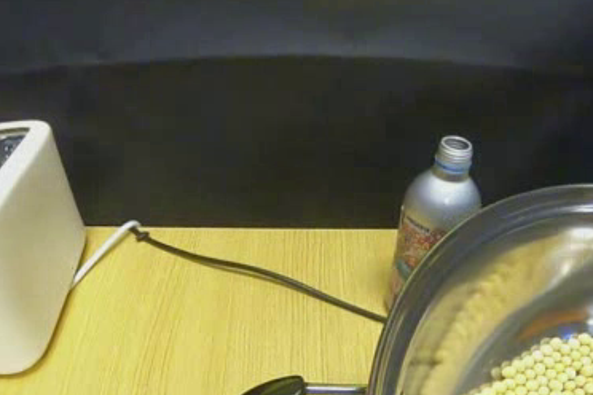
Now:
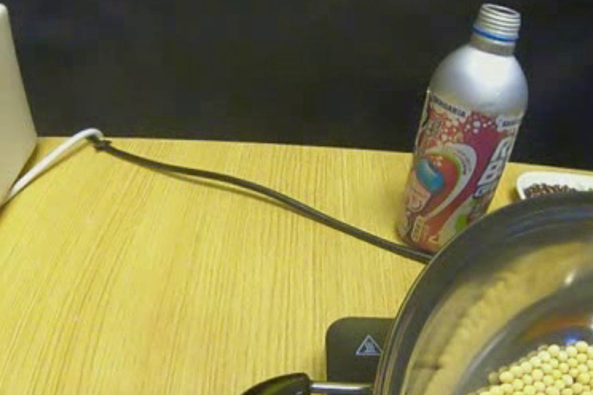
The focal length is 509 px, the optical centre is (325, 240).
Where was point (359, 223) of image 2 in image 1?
[356, 301]
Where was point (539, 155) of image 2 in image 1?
hidden
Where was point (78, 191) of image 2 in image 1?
[129, 280]
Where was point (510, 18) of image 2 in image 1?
[463, 151]
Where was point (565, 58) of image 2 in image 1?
[536, 133]
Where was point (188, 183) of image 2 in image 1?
[218, 271]
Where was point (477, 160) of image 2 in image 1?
hidden
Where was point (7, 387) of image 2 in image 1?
out of view
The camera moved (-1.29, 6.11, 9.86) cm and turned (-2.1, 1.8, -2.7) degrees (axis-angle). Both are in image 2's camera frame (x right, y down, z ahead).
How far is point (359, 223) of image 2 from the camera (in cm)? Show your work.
In image 1: (356, 301)
Lens distortion: too large to triangulate
Estimated depth ≈ 37.2 cm
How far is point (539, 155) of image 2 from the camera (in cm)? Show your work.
In image 1: hidden, so can't triangulate
Estimated depth ≈ 59.2 cm
